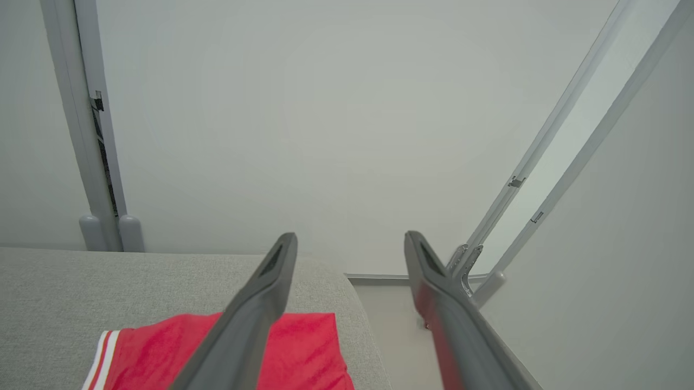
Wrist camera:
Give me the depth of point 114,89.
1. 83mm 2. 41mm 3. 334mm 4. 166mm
3. 334mm
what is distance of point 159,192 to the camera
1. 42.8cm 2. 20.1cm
1. 42.8cm
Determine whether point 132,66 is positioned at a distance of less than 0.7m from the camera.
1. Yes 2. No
1. Yes
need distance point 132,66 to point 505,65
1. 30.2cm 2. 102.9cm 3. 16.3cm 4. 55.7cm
4. 55.7cm
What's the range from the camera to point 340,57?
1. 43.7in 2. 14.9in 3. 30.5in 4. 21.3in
2. 14.9in
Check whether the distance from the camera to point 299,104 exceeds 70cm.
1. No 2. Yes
1. No
